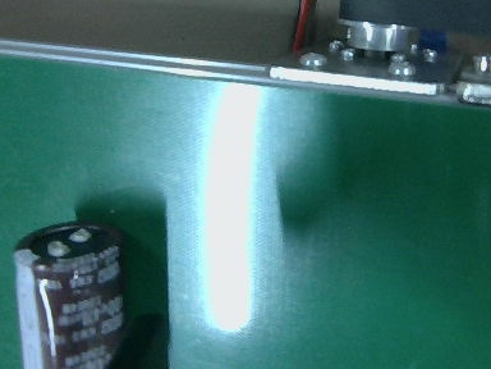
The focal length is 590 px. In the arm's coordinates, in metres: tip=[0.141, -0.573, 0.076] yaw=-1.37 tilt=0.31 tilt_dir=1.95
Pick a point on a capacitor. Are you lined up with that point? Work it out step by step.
Capacitor: at (68, 263)
Where the gripper would land: (351, 307)
Gap right in the image ≈ -0.079 m
Gap up in the image ≈ 0.012 m
Image right, in the arm's axes = (cos(yaw), sin(yaw)) = (cos(-1.37), sin(-1.37)) = (0.199, -0.980)
Image up, in the arm's axes = (-sin(yaw), cos(yaw)) = (0.980, 0.199)
Move = gap right × image right + gap up × image up = -0.079 × (0.199, -0.980) + 0.012 × (0.980, 0.199) = (-0.004, 0.080) m
Target = tip + move = (0.141, -0.573) + (-0.004, 0.080) = (0.137, -0.493) m
Length of the move = √((-0.004)² + 0.080²) = 0.080 m
Lined up (within 0.02 m)? 0.080 ≥ 0.02, so no
